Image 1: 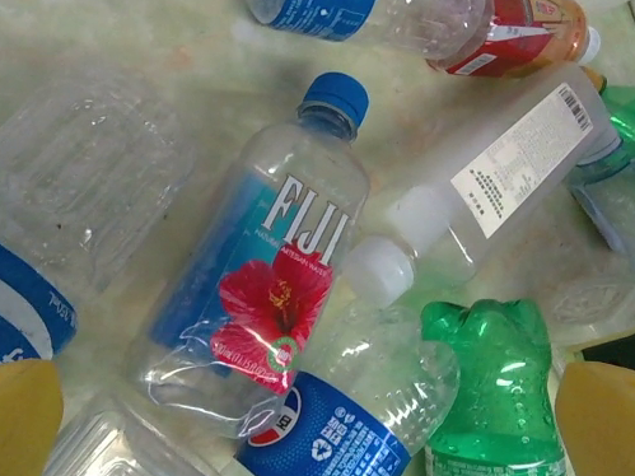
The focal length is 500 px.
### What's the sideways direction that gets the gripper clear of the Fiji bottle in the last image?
Right

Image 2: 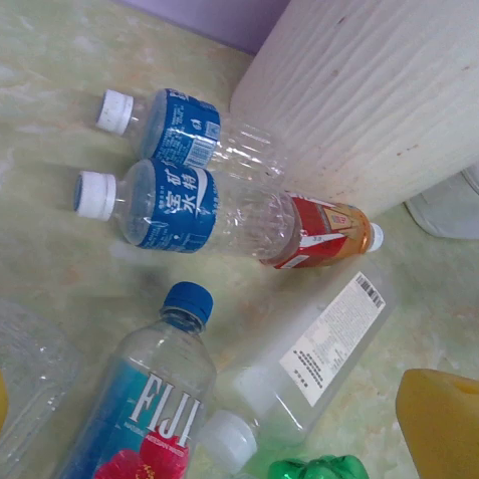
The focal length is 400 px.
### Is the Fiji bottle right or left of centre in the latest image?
Left

